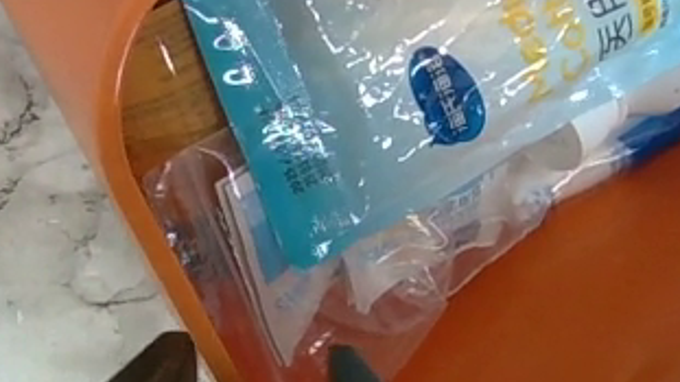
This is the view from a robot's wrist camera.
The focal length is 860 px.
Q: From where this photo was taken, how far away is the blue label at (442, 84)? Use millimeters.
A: 190
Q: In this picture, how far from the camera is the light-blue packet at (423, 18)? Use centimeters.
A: 18.4
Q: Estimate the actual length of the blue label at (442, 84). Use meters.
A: 0.024
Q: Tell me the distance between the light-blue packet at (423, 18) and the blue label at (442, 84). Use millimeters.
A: 15
